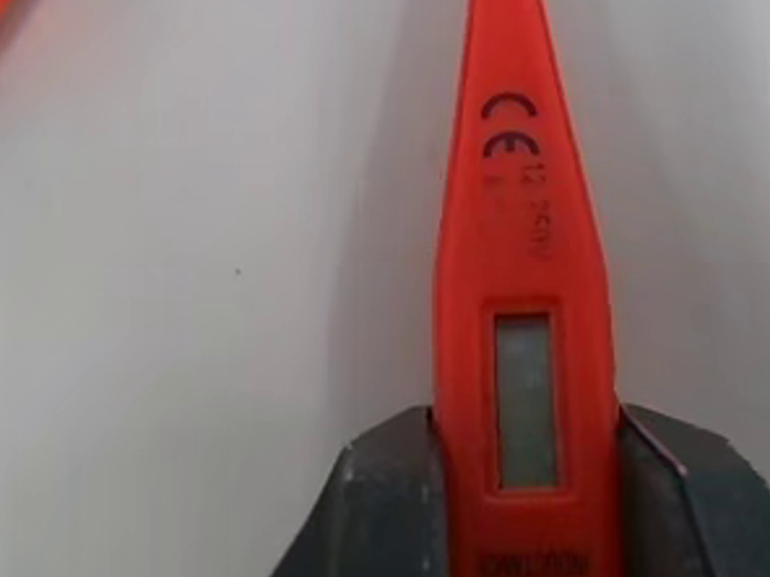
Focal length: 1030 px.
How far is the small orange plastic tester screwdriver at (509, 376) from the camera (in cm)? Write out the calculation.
Physical span: about 1.5 cm
Edge pixels: (439, 379), (613, 373)
Span in the image = sqrt((613 - 439)^2 + (379 - 373)^2) = 174 px
Distance from the camera = focal length * physical span / span in the image = 1030 * 1.5 / 174 = 8.9 cm
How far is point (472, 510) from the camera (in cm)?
8.6
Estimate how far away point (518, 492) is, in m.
0.087
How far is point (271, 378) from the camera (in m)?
0.103
